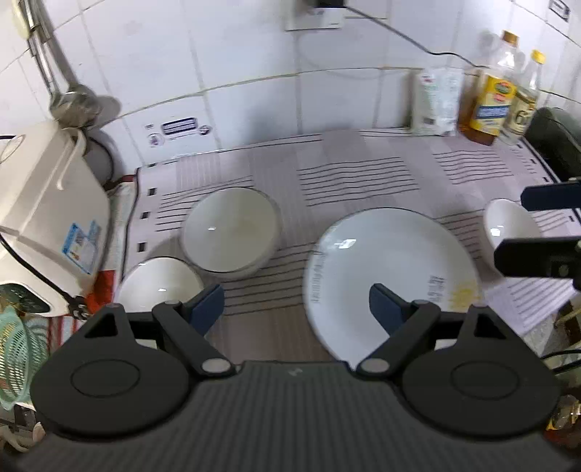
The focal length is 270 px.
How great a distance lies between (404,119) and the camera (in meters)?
0.493

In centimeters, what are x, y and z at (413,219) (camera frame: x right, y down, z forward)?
(14.7, -0.6, 31.1)

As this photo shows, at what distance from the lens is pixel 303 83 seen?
401 millimetres

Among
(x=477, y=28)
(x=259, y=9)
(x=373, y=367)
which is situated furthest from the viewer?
(x=477, y=28)

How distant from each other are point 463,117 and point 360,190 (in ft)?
1.140

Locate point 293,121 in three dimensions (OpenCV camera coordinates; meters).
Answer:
(0.000, -0.184, 0.460)

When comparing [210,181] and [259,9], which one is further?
[210,181]

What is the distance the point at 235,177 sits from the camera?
425 millimetres

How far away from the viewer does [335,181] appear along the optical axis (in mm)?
411

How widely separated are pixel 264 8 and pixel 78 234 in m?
0.396

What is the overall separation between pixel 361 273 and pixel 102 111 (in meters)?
0.466

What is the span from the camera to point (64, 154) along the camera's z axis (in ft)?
0.843

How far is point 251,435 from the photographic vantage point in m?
0.039

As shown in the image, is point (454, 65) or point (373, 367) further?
point (454, 65)

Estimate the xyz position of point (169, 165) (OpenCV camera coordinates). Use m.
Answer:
(-0.214, -0.104, 0.431)

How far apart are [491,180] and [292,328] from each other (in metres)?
0.436

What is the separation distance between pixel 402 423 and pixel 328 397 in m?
0.017

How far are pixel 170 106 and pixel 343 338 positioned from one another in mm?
413

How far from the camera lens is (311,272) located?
28.0 centimetres

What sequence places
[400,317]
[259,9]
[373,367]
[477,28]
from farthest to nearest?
[477,28] → [259,9] → [400,317] → [373,367]

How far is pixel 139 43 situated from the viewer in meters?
0.276

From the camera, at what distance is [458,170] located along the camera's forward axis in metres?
0.421

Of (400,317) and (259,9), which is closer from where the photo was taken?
(400,317)
